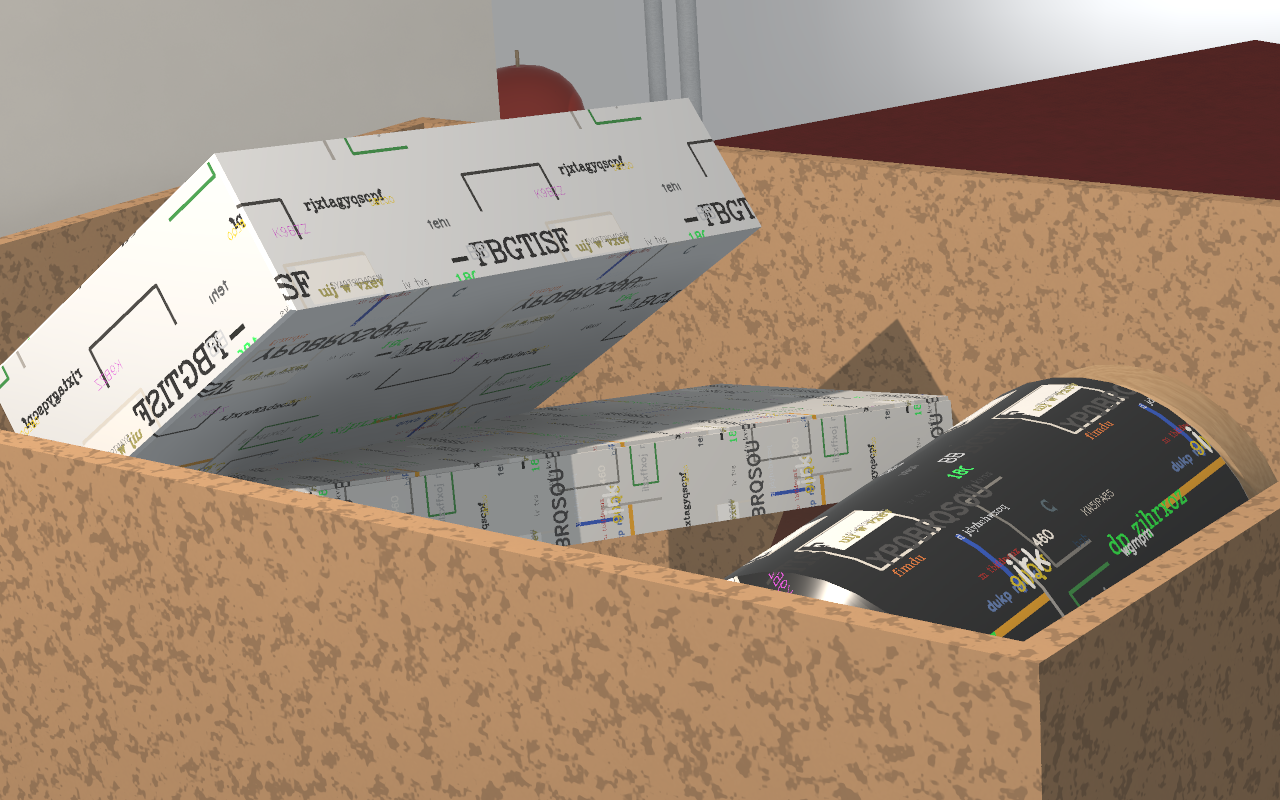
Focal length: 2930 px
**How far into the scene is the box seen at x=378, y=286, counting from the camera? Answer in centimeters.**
63.2

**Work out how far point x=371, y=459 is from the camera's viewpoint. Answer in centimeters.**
70.2

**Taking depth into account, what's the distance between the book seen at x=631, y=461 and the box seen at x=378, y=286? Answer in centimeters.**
8.6

